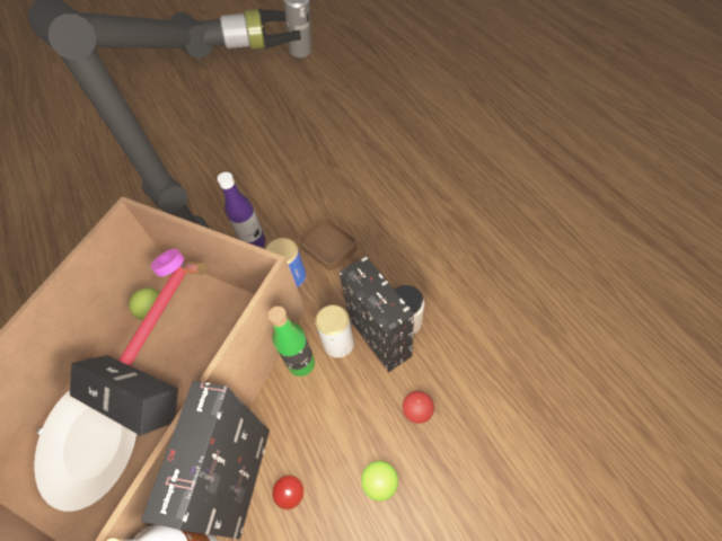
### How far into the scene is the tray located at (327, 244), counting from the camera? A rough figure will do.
1.16 meters

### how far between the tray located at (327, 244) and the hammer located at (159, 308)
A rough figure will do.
0.41 meters

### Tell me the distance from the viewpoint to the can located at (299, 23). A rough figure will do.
1.02 meters

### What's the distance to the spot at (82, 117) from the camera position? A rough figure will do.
1.49 meters

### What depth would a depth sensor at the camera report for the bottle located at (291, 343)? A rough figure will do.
0.87 meters

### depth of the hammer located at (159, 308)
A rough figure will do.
0.98 meters

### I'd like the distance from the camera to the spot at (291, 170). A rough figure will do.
1.31 meters

